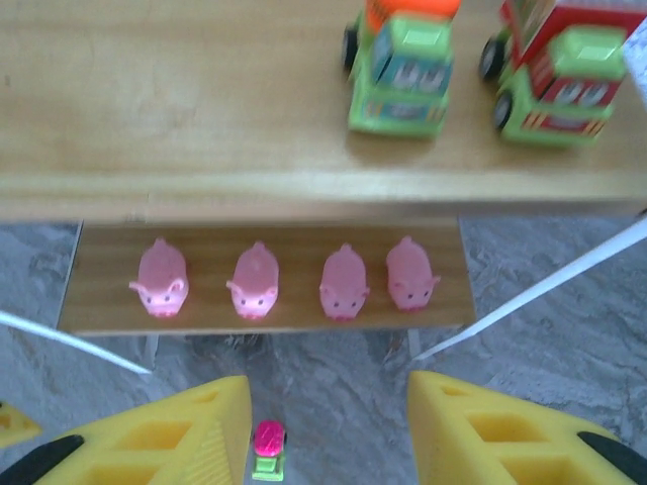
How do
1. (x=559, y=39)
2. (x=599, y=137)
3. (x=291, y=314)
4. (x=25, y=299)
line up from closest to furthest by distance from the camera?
(x=559, y=39) → (x=599, y=137) → (x=291, y=314) → (x=25, y=299)

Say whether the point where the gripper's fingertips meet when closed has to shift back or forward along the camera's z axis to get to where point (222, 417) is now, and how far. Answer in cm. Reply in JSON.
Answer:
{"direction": "back", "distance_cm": 2.1}

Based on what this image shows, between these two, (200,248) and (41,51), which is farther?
(200,248)

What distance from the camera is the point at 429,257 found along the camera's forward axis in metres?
0.299

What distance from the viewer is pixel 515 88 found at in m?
0.120

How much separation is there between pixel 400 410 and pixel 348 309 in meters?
0.203

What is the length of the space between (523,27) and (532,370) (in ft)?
1.333

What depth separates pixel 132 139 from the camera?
0.121 m

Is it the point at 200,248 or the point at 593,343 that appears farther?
the point at 593,343

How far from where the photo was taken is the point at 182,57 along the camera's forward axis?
0.447 feet

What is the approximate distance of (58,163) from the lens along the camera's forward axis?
0.116m

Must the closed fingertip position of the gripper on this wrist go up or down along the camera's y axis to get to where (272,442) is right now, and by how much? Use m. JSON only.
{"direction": "down", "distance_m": 0.145}

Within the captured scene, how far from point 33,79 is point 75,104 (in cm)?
1.9

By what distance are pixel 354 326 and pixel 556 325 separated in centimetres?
30.4

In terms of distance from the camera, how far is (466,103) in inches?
5.25

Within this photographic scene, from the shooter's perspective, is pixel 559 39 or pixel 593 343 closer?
pixel 559 39

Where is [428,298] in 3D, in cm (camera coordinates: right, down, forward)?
(7.0, 3.8, 26.8)

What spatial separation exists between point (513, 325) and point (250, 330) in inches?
12.53

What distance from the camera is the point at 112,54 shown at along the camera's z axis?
0.444ft

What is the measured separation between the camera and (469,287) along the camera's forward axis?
0.291 metres

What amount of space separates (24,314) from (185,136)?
1.399ft

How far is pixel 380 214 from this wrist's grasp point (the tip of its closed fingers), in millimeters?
56

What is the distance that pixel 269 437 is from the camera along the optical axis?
0.357 meters

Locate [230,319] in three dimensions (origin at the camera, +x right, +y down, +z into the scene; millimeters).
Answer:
(-65, 53, 272)

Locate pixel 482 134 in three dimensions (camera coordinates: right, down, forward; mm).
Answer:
(51, -35, 128)

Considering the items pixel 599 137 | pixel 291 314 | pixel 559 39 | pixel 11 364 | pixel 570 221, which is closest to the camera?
pixel 559 39

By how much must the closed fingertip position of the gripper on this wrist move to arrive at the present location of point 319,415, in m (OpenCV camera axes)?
(-0.006, 0.140, 0.305)
